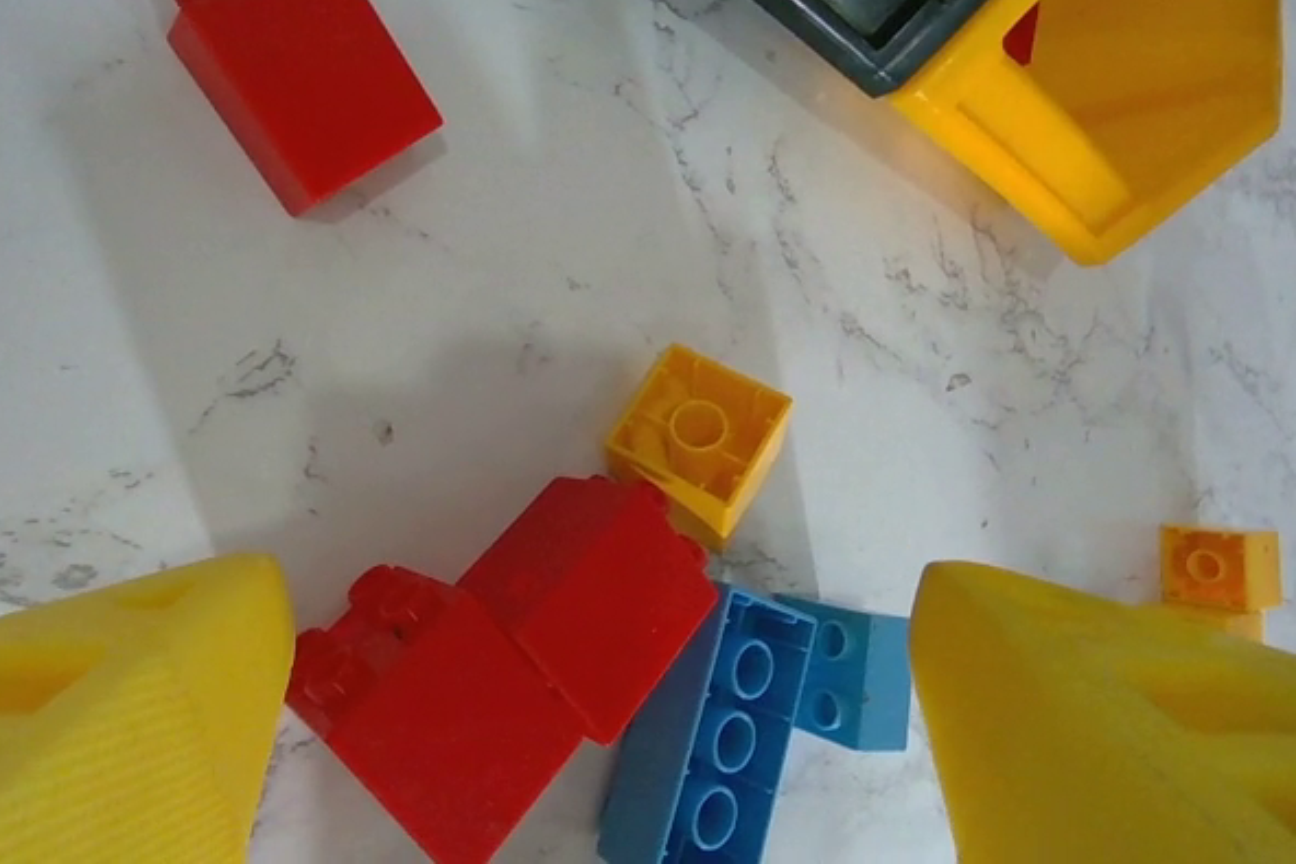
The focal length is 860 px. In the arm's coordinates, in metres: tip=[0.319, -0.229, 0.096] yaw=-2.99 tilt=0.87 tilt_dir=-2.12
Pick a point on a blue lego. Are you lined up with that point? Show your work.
Blue lego: pixel (738, 733)
Spot straight below the gripper: (330, 528)
Offset right in the image ≈ 0.088 m
Offset up in the image ≈ -0.049 m
Image right, in the arm's axes = (cos(yaw), sin(yaw)) = (cos(-2.99), sin(-2.99)) = (-0.989, -0.151)
Image up, in the arm's axes = (-sin(yaw), cos(yaw)) = (0.151, -0.989)
Move = offset right × image right + offset up × image up = 0.088 × (-0.989, -0.151) + (-0.049) × (0.151, -0.989) = (-0.094, 0.035) m
Target = tip + move = (0.319, -0.229) + (-0.094, 0.035) = (0.225, -0.194) m
Length of the move = √((-0.094)² + 0.035²) = 0.100 m
Lined up (within 0.02 m)? 0.100 ≥ 0.02, so no
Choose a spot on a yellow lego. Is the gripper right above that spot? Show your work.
Yellow lego: pixel (699, 438)
Spot straight below the gripper: (330, 528)
Offset right in the image ≈ 0.079 m
Offset up in the image ≈ 0.017 m
Image right, in the arm's axes = (cos(yaw), sin(yaw)) = (cos(-2.99), sin(-2.99)) = (-0.989, -0.151)
Image up, in the arm's axes = (-sin(yaw), cos(yaw)) = (0.151, -0.989)
Move = offset right × image right + offset up × image up = 0.079 × (-0.989, -0.151) + 0.017 × (0.151, -0.989) = (-0.076, -0.029) m
Target = tip + move = (0.319, -0.229) + (-0.076, -0.029) = (0.243, -0.258) m
Length of the move = √((-0.076)² + (-0.029)²) = 0.081 m
Lined up (within 0.02 m)? 0.081 ≥ 0.02, so no
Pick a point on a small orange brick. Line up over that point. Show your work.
Small orange brick: pixel (1220, 569)
Spot straight below the gripper: (330, 528)
Offset right in the image ≈ 0.364 m
Offset up in the image ≈ -0.035 m
Image right, in the arm's axes = (cos(yaw), sin(yaw)) = (cos(-2.99), sin(-2.99)) = (-0.989, -0.151)
Image up, in the arm's axes = (-sin(yaw), cos(yaw)) = (0.151, -0.989)
Move = offset right × image right + offset up × image up = 0.364 × (-0.989, -0.151) + (-0.035) × (0.151, -0.989) = (-0.365, -0.020) m
Target = tip + move = (0.319, -0.229) + (-0.365, -0.020) = (-0.046, -0.249) m
Length of the move = √((-0.365)² + (-0.020)²) = 0.366 m
Already lined up (within 0.02 m)? 0.366 ≥ 0.02, so no
